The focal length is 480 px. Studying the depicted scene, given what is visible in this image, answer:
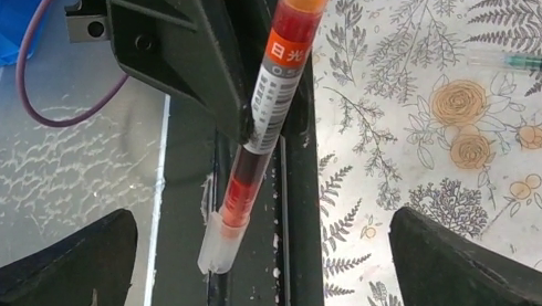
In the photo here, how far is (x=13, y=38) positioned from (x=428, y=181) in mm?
612

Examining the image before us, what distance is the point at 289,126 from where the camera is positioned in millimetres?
127

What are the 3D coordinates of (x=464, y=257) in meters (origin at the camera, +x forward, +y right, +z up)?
(0.098, 0.040, -0.022)

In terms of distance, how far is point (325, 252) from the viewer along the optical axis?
354 millimetres

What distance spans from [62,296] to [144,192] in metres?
0.382

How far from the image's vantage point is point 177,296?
395mm

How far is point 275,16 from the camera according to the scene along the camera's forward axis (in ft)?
0.321

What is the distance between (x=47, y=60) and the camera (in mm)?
671

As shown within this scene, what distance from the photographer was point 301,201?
0.386 m

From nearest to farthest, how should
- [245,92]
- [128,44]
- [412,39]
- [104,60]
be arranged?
1. [245,92]
2. [128,44]
3. [412,39]
4. [104,60]

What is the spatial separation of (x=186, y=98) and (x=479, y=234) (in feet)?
0.779

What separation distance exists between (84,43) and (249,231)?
402 millimetres

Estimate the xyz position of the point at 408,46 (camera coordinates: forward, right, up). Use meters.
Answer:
(0.398, 0.114, 0.088)

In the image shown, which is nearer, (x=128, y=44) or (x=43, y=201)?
(x=128, y=44)

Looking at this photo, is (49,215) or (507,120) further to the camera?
(49,215)

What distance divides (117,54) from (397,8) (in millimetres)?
313

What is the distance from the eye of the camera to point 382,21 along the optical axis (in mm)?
422

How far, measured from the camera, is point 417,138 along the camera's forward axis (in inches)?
14.12

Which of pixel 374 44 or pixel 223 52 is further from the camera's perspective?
pixel 374 44

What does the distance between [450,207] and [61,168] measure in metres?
0.426

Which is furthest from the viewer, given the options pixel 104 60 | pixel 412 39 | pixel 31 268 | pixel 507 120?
pixel 104 60

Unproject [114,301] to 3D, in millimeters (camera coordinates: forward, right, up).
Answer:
(124, -41, -39)

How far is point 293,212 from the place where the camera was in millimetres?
384
